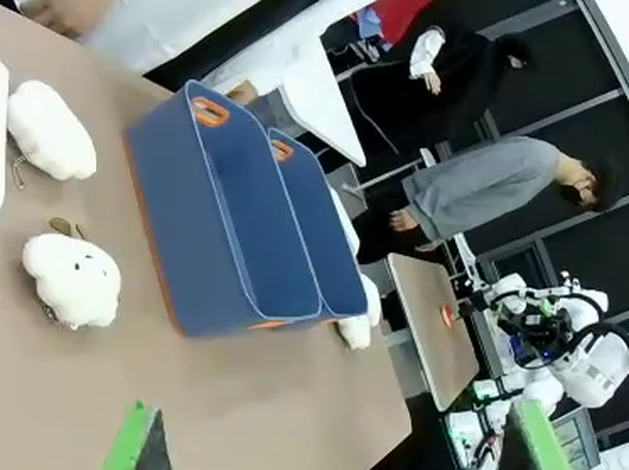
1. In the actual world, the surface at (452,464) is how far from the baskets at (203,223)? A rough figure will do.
About 6 feet
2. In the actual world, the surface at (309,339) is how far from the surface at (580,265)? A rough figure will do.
About 14 feet
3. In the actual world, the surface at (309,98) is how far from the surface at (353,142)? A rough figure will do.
About 1 foot
